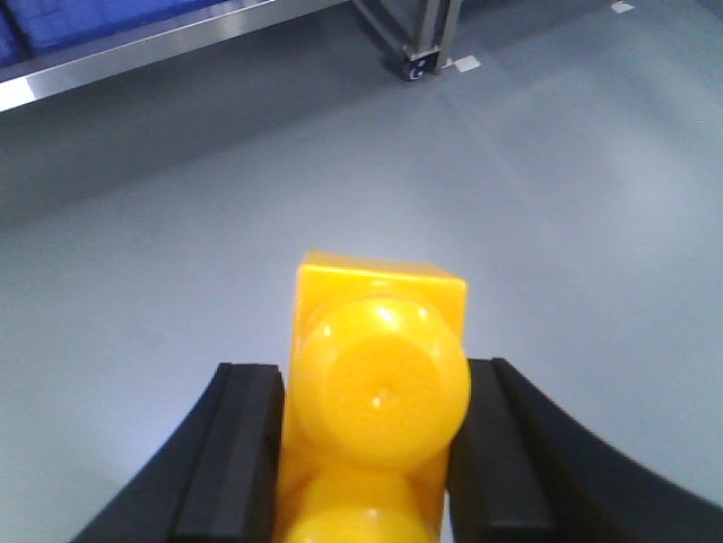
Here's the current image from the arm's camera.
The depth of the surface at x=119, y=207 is 130.0 cm.
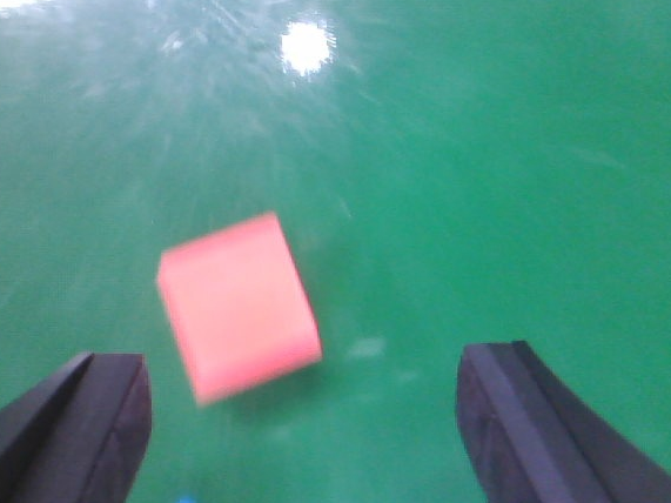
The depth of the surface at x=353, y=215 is 19.3 cm.
